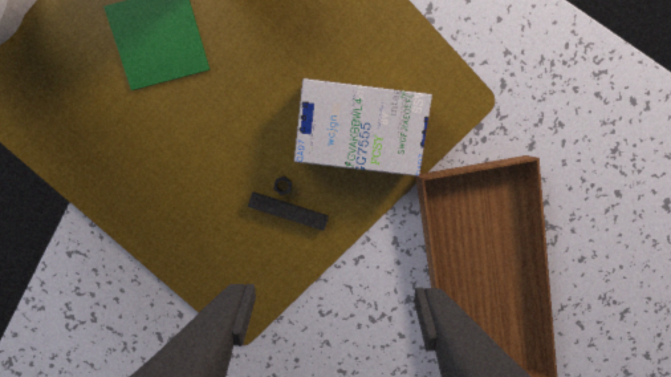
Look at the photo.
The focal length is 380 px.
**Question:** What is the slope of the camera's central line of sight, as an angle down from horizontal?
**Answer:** roughly 79 degrees

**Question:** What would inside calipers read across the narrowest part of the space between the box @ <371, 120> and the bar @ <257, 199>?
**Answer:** roughly 0.036 m

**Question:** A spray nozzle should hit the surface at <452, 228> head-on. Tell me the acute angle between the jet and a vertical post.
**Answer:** roughly 0 degrees

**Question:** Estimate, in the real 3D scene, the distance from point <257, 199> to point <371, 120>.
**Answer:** roughly 0.106 m

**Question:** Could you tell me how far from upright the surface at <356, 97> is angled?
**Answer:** roughly 90 degrees

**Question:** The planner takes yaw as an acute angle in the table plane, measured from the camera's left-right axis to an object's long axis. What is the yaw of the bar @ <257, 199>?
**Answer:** roughly 19 degrees

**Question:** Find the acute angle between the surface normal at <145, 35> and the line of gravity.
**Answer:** roughly 0 degrees

